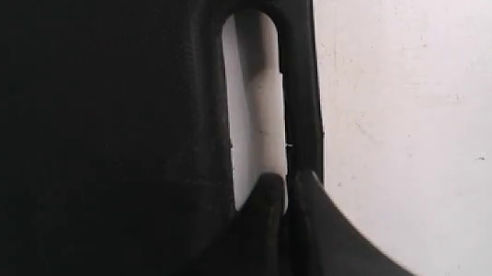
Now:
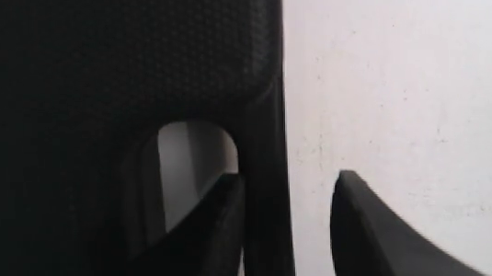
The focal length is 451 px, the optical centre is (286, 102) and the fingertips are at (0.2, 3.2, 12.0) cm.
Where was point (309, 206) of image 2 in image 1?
[329, 98]
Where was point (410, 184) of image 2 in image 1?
[402, 80]
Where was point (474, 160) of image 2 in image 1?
[449, 61]
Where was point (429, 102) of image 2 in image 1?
[414, 16]
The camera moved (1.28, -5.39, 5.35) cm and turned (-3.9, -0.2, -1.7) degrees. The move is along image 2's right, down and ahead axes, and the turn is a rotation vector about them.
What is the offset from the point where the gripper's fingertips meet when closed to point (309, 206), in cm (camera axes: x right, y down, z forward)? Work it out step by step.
In image 1: (329, 98)
Lens distortion: small
Corrected for the turn = (329, 98) rotated by (3.9, 0.2, 1.7) degrees = (331, 69)
Shift in y = 69 - 206 = -137 px
Pixels from centre = 69 - 102 = -33 px
Depth = (focal length * move down - pixels from centre * move ahead) / shift = (451 * (-5.39) - (-33) * 5.35) / (-137) = (-2430.89 - (-176.55)) / (-137) = -2254.34 / (-137) = 16.5 cm
Right of the camera = (x - centre x) * depth / focal length = (309 - 286) * 16.5 / 451 = 0.8 cm
Down from the camera = (y - centre y) * depth / focal length = (206 - 102) * 16.5 / 451 = 3.8 cm
Offset = (right, down, depth) - fingertips = (0.8, 3.8, 16.5) - (0.2, 3.2, 12.0) = (0.6, 0.6, 4.5) cm
If I closed now, would that point be between the fingertips? no
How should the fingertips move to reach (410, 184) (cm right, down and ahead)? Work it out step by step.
In image 1: (402, 80)
Lens distortion: small
Corrected for the turn = (402, 80) rotated by (3.9, 0.2, 1.7) degrees = (405, 53)
Shift in y = 53 - 184 = -131 px
Pixels from centre = 53 - 102 = -49 px
Depth = (focal length * move down - pixels from centre * move ahead) / shift = (451 * (-5.39) - (-49) * 5.35) / (-131) = (-2430.89 - (-262.15)) / (-131) = -2168.74 / (-131) = 16.6 cm
Right of the camera = (x - centre x) * depth / focal length = (410 - 286) * 16.6 / 451 = 4.6 cm
Down from the camera = (y - centre y) * depth / focal length = (184 - 102) * 16.6 / 451 = 3.0 cm
Offset = (right, down, depth) - fingertips = (4.6, 3.0, 16.6) - (0.2, 3.2, 12.0) = (4.4, -0.2, 4.6) cm
If I closed now, would that point be between the fingertips? no
